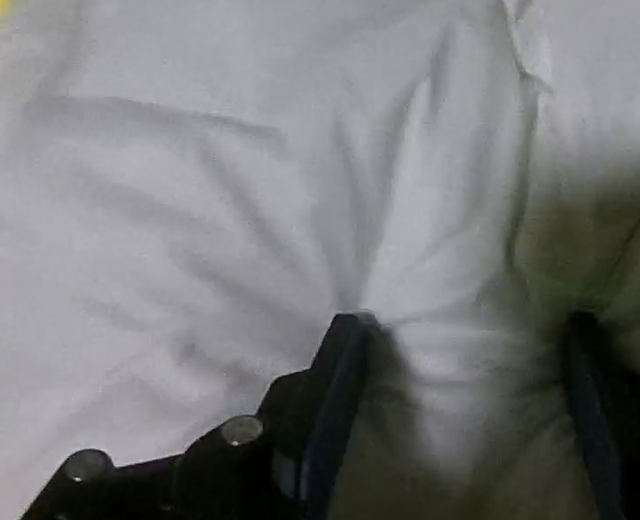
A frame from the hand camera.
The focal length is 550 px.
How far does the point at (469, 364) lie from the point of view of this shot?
0.100 metres, roughly.
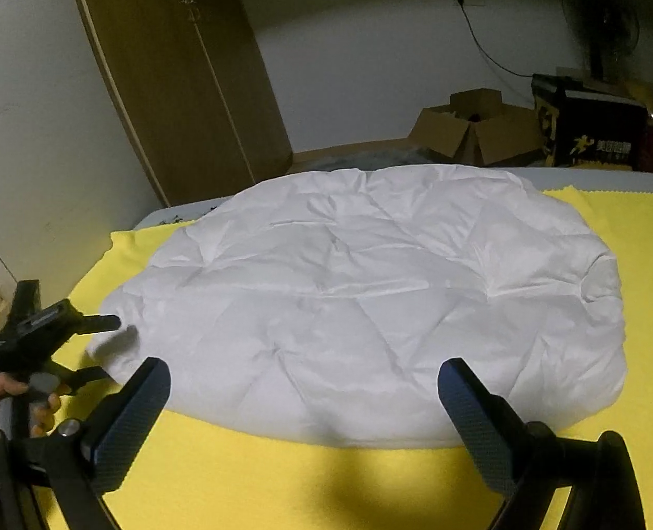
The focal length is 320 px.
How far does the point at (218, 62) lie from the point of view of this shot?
1.134 metres, roughly.
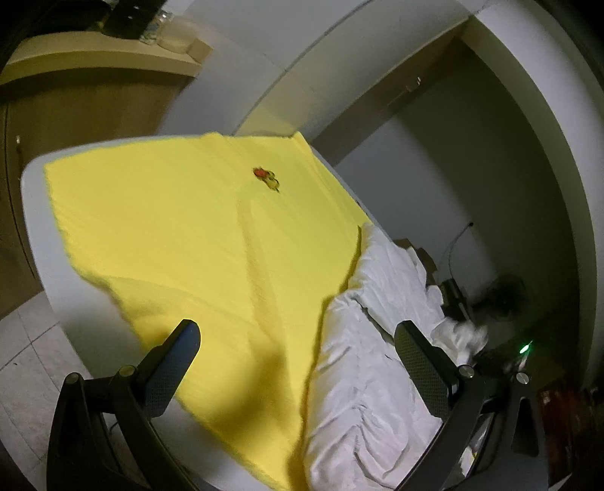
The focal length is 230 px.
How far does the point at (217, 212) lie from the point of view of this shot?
0.305 metres, roughly.
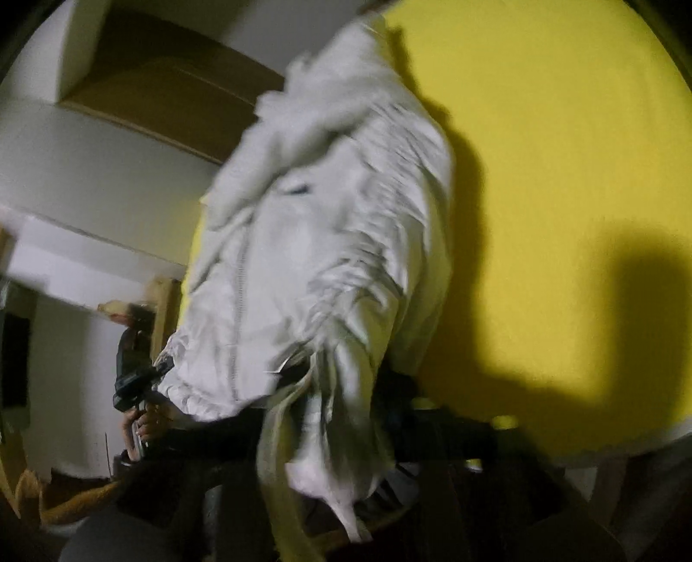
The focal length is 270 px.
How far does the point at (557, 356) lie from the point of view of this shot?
0.096 metres, roughly.
